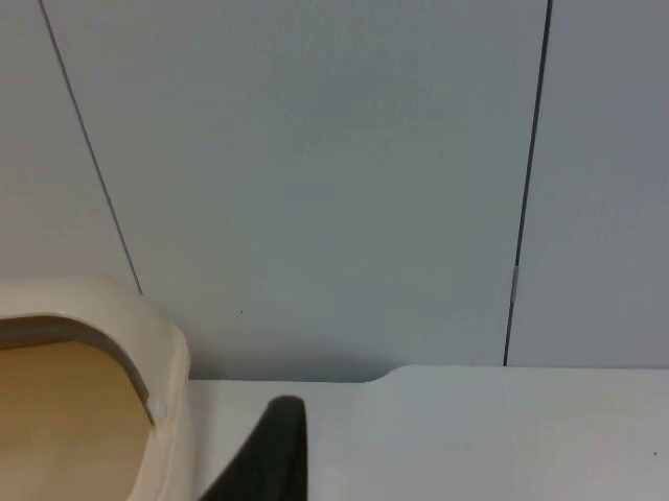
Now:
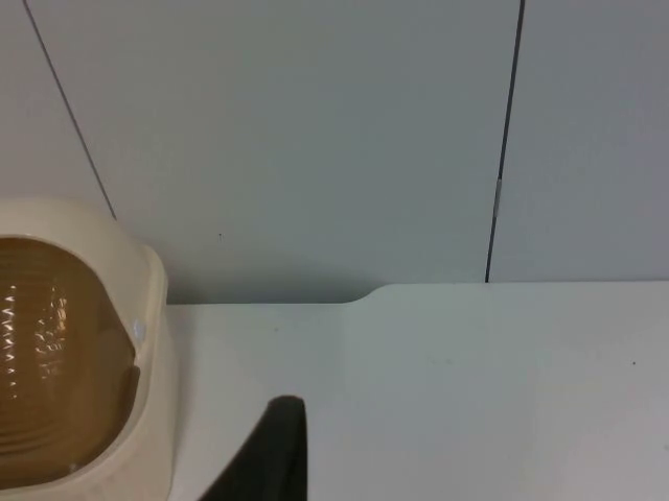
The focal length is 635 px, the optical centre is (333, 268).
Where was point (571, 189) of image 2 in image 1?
[587, 276]
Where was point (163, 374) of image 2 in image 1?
[180, 452]
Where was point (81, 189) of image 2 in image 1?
[110, 265]
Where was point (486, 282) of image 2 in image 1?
[504, 365]
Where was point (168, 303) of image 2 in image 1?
[190, 378]
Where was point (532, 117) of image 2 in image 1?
[548, 207]
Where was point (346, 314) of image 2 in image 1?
[363, 394]
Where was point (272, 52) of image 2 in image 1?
[299, 143]
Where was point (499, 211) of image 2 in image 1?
[516, 296]
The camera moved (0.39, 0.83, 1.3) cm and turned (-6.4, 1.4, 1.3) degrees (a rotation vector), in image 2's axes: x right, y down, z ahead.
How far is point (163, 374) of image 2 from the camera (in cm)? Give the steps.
Match in image 1: (180, 452)
Lens distortion: small
Corrected for the turn = (180, 452) rotated by (6.4, -1.4, -1.3) degrees = (171, 382)
Shift in x = 171 − 163 = 8 px, too small to triangulate
Estimated depth ≈ 55.5 cm
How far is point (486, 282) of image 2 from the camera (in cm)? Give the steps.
Match in image 1: (504, 365)
Lens distortion: small
Corrected for the turn = (504, 365) rotated by (6.4, -1.4, -1.3) degrees = (487, 289)
Shift in y = 289 − 282 = 7 px, too small to triangulate
Estimated depth ≈ 71.4 cm
